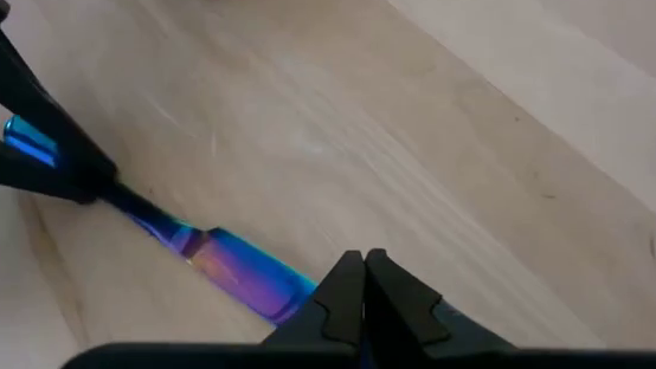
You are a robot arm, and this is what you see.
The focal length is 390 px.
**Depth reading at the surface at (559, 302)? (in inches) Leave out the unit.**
5.1

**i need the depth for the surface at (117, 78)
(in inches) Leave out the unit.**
7.7

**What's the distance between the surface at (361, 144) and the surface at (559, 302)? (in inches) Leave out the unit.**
3.7

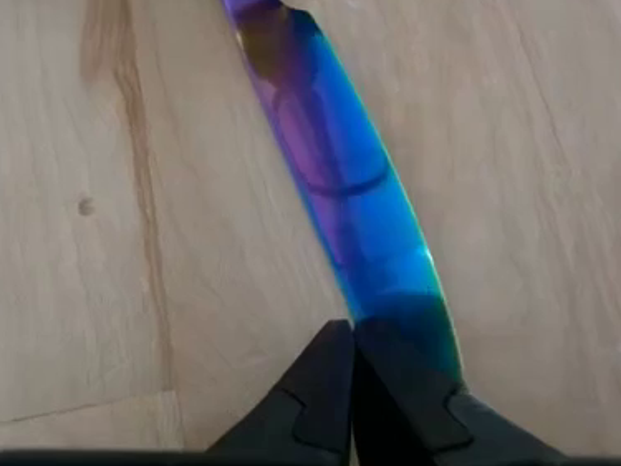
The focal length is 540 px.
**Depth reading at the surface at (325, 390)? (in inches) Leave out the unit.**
2.8

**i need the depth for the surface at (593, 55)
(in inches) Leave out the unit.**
5.0

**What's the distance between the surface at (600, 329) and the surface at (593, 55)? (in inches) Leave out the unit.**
2.5

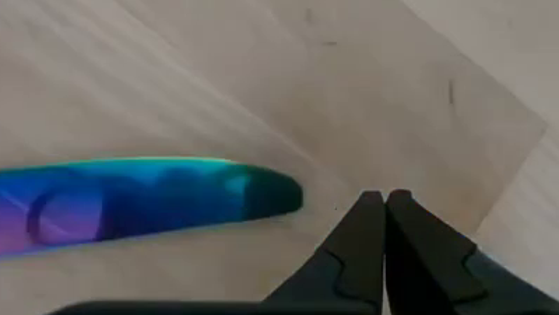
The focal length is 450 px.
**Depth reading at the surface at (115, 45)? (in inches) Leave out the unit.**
4.8

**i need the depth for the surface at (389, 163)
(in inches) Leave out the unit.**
4.8

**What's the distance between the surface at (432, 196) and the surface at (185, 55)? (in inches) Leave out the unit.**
3.0

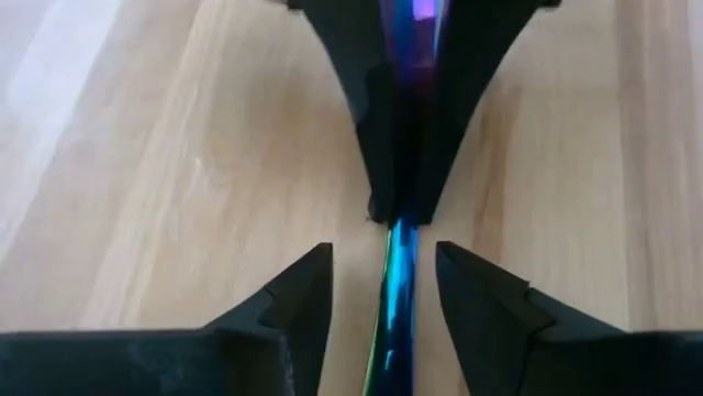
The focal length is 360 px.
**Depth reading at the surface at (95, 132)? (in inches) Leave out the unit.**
6.4

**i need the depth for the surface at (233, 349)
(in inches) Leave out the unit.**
1.5

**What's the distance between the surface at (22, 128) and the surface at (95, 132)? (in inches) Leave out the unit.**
1.7

